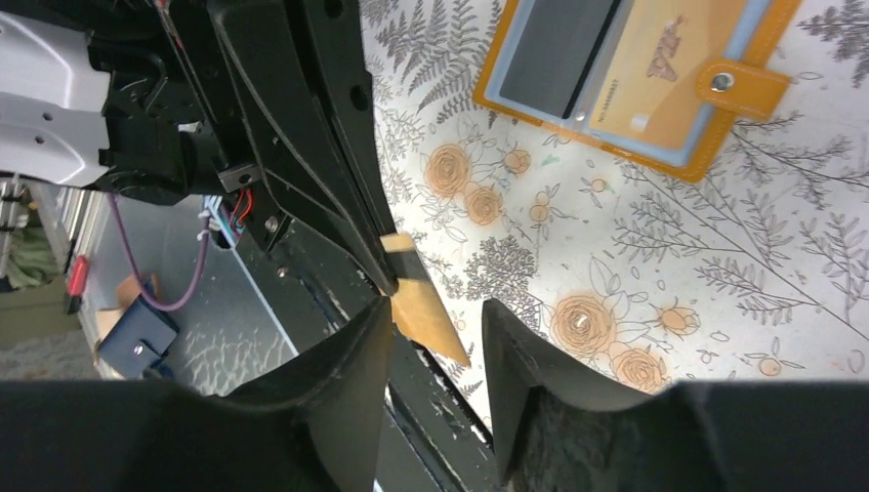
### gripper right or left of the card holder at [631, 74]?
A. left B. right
A.

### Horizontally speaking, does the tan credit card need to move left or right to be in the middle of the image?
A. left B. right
A.

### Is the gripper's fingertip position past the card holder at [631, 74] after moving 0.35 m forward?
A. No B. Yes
B.

